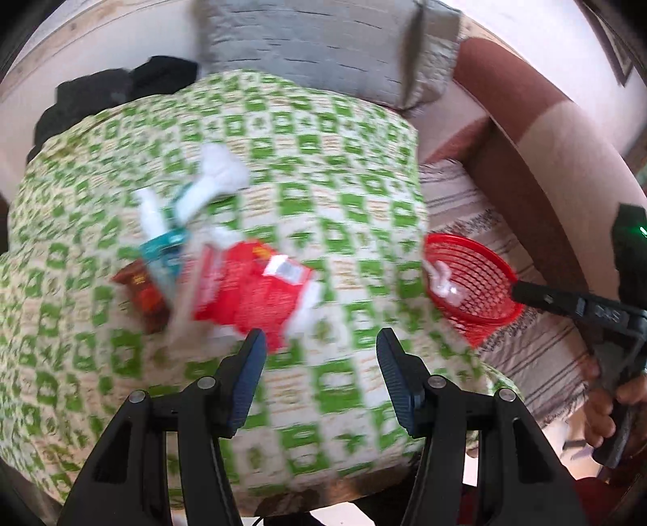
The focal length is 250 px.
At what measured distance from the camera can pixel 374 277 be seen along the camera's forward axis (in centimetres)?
26.6

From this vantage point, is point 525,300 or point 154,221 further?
point 154,221

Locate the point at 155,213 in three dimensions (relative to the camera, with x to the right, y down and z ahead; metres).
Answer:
(-0.177, -0.059, 0.216)

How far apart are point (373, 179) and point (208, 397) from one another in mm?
327

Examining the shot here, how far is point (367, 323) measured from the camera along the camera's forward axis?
222 millimetres

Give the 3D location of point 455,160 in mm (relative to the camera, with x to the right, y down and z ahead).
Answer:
(385, -314, 595)

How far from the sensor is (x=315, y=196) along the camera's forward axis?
269mm

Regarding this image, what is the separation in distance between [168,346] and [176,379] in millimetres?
34

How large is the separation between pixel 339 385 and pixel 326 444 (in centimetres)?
5.3

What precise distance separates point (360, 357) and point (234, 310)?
111mm

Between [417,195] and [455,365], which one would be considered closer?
[455,365]

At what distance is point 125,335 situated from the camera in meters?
0.169

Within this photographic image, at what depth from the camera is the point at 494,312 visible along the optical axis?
35.9 centimetres

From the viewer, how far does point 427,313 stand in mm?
283

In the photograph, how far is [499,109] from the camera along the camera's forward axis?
404 millimetres

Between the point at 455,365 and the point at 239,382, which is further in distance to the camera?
the point at 455,365

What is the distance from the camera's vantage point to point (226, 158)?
0.216 m

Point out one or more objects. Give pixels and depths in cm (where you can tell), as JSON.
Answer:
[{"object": "red packet", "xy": [251, 287], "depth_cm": 19.4}, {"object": "green-checked blanket", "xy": [323, 202], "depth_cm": 27.0}, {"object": "white crumpled tissue", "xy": [218, 170], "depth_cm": 20.8}, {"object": "grey pillow", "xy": [316, 44]}, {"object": "brown wrapper", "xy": [141, 291], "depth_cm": 18.3}, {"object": "teal packet", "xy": [165, 254], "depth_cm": 19.3}]
